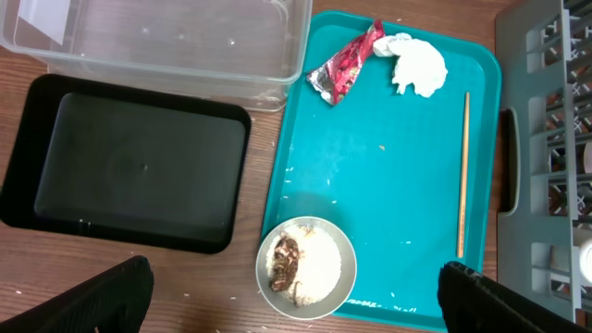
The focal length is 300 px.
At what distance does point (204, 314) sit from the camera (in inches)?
14.95

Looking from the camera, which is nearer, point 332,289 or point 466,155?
point 332,289

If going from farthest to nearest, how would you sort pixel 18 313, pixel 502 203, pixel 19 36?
pixel 502 203 > pixel 18 313 > pixel 19 36

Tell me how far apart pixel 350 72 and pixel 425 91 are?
112 mm

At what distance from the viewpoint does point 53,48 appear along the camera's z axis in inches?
14.27

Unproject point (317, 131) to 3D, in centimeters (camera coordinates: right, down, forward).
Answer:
(2.9, -5.0, 42.0)

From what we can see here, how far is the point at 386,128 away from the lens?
16.90 inches

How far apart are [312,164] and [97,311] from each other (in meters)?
0.352

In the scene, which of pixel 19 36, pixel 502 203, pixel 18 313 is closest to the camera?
pixel 19 36

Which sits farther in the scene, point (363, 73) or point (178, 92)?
point (363, 73)

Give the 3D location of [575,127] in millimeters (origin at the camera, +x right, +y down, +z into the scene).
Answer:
(329, -48, 351)

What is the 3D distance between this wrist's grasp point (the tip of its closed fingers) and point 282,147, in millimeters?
316

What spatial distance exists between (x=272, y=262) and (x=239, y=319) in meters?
0.086

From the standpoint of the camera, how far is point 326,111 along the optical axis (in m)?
0.424

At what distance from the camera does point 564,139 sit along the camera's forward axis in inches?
13.94

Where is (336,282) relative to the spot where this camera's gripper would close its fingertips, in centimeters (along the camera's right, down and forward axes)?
(5.1, 11.3, 28.8)

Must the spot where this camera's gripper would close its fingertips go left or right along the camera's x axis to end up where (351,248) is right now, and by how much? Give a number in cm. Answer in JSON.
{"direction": "right", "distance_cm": 6.7}

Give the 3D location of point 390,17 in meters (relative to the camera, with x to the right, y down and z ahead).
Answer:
(0.142, -0.229, 0.454)

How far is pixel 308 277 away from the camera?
0.379 metres

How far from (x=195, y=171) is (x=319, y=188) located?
0.167 metres

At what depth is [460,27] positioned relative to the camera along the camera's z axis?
46.4 centimetres

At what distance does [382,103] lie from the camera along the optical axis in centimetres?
43.3

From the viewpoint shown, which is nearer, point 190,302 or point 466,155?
point 190,302

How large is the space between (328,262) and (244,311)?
0.411 ft

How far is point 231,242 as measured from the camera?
0.392 meters

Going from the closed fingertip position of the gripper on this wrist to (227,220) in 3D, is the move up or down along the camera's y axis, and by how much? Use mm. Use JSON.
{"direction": "down", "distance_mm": 36}

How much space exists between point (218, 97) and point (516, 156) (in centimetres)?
41.2
